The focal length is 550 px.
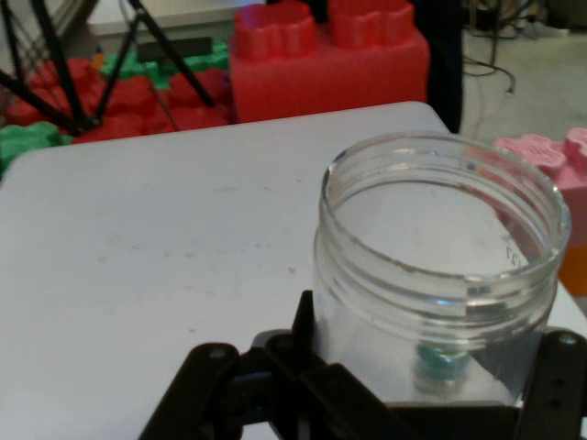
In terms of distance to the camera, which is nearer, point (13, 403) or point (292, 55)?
point (13, 403)

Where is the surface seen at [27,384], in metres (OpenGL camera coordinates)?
(-0.220, -0.136, -0.463)

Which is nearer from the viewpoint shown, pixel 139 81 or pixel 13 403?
pixel 13 403

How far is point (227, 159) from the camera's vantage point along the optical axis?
0.72m

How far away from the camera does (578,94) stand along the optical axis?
6.168 ft

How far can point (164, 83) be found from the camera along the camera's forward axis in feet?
3.61

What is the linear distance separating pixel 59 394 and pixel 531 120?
1683mm

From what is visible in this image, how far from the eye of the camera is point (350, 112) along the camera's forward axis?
794mm

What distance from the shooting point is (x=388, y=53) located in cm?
80.8

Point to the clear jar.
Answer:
(440, 265)

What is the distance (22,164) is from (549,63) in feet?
6.35

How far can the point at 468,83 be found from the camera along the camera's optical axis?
200.6 centimetres

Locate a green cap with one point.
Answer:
(440, 364)

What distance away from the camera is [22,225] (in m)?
0.64

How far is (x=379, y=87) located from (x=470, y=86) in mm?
1297

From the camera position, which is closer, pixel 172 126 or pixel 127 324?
pixel 127 324

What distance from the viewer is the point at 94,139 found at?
90.7cm

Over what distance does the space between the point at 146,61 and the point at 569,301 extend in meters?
0.94

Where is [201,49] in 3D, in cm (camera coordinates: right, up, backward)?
(-19.2, 35.9, -116.3)
